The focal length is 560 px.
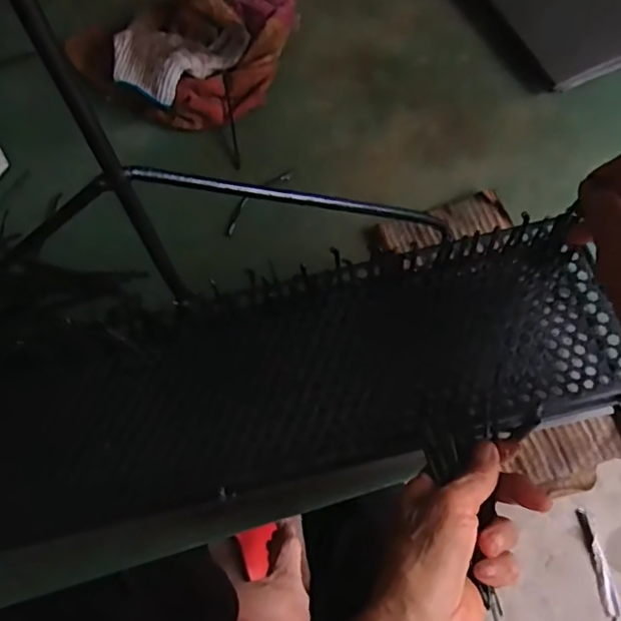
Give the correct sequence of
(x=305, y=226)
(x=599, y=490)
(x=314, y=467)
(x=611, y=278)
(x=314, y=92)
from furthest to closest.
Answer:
1. (x=599, y=490)
2. (x=314, y=92)
3. (x=305, y=226)
4. (x=314, y=467)
5. (x=611, y=278)

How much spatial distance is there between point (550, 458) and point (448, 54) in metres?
0.429

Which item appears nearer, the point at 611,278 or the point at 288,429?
the point at 611,278

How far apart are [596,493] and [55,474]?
37.32 inches

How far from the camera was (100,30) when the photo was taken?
0.636 meters

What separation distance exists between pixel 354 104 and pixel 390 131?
0.051 meters

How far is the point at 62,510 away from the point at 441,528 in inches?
10.80

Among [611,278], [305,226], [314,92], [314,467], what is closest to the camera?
[611,278]

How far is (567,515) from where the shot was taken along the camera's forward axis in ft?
3.238

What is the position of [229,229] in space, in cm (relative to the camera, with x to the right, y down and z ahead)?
(-7.8, -7.8, 53.8)

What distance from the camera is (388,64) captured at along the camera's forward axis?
60.8 centimetres

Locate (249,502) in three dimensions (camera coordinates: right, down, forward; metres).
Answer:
(-0.045, 0.143, 0.414)

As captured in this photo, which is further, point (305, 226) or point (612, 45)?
point (612, 45)

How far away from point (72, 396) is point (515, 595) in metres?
0.848

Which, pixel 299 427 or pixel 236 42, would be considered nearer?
pixel 299 427

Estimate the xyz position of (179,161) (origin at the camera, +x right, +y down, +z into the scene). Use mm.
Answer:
(-129, -147, 549)

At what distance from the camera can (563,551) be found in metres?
0.951

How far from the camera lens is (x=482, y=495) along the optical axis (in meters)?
0.315

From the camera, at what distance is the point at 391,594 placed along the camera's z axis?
0.865ft

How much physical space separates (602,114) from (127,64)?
0.491 metres

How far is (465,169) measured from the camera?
560 mm

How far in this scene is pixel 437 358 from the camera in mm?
408

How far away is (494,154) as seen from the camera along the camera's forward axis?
0.562 meters
